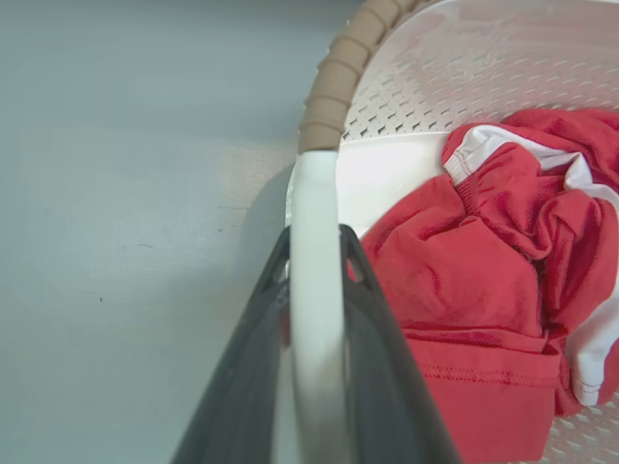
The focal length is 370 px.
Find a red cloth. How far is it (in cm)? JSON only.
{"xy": [506, 251], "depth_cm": 19.0}
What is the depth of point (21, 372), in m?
0.187
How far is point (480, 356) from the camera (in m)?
0.174
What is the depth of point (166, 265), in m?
0.210
